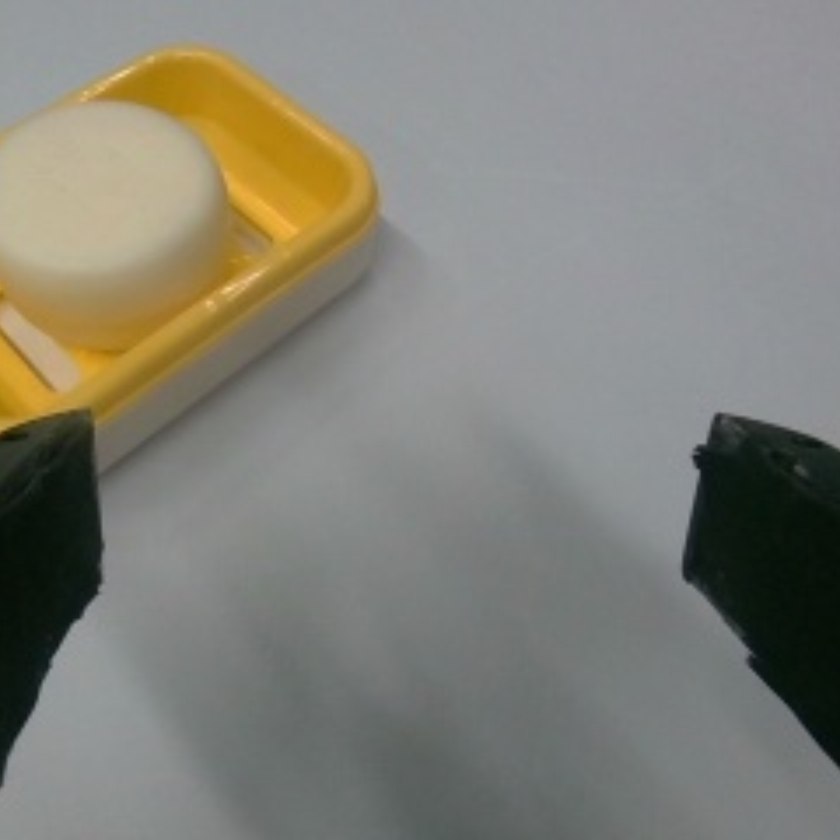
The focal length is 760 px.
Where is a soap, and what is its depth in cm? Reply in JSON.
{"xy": [99, 183], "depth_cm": 18.8}
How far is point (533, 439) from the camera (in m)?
0.211
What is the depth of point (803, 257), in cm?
24.6
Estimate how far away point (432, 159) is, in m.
0.264
